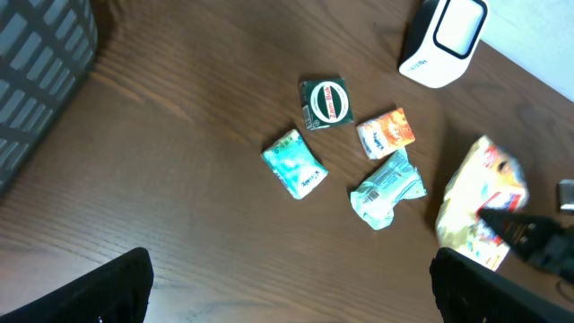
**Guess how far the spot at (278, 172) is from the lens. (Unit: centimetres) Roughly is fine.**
around 36 centimetres

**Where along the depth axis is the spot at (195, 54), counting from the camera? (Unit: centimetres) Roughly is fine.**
around 36 centimetres

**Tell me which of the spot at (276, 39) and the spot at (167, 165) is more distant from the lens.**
the spot at (276, 39)

